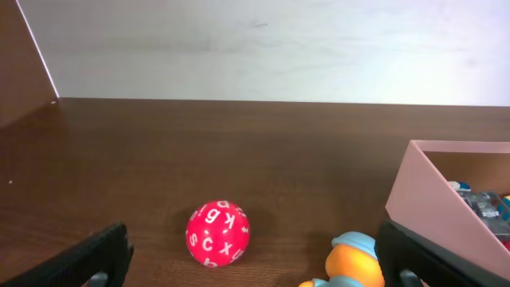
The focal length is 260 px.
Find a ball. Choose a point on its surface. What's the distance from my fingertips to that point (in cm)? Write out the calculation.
Where the fingertips would meet: at (253, 235), depth ≈ 9.5 cm
Ball: at (218, 226), depth ≈ 23.9 cm
Forward = object depth - fingertip depth = 23.9 - 9.5 = 14.4 cm
Right of the fingertips ≈ -3.4 cm
Down from the fingertips ≈ 4.2 cm
Straight-line distance = sqrt(forward^2 + right^2 + down^2) = sqrt(14.4^2 + (-3.4)^2 + 4.2^2) = 15.4 cm
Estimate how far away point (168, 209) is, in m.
0.33
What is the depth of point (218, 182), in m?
0.38
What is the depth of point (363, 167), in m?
0.40
